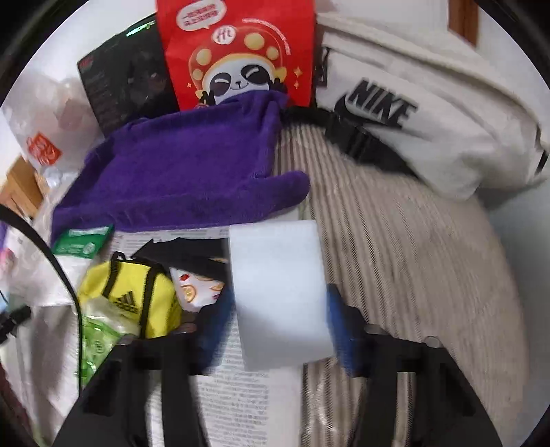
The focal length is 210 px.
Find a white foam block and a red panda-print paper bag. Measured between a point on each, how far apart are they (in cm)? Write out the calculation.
White foam block: at (279, 286), depth ≈ 10.9 cm
Red panda-print paper bag: at (253, 59), depth ≈ 22.7 cm
Gap in the image plane ≈ 28.1 cm
Depth gap = 22.7 - 10.9 = 11.8 cm
Distance = √(gap in the image plane² + depth gap²) = √(28.1² + 11.8²) = 30.5 cm
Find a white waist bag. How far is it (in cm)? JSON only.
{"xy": [419, 89], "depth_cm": 15.1}
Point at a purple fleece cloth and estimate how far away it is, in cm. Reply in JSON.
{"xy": [197, 168], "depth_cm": 23.8}
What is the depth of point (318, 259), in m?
0.114
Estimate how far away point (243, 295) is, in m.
0.107
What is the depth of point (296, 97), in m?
0.280
